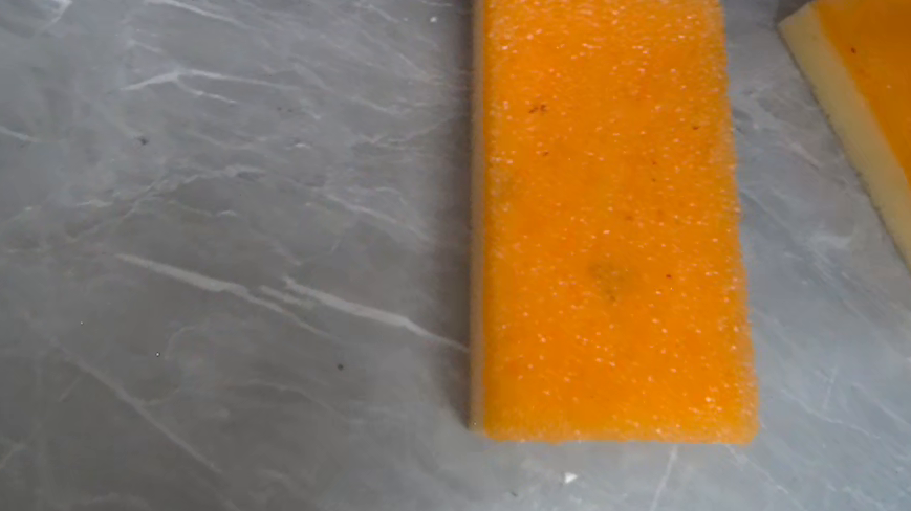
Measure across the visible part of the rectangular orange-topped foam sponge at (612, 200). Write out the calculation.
Real size ~ 6.9 cm
Opposite edges: (474, 200), (736, 201)
Apparent size = sqrt((736 - 474)**2 + (201 - 200)**2) = 262 px
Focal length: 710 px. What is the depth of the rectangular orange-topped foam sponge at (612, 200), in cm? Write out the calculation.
Depth = focal length * real size / apparent size = 710 * 6.9 / 262 = 18.7 cm
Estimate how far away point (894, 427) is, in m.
0.199
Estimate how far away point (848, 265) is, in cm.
20.8
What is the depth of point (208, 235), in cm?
18.0
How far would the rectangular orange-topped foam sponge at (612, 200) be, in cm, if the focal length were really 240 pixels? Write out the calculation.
Depth = focal length * real size / apparent size = 240 * 6.9 / 262 = 6.3 cm
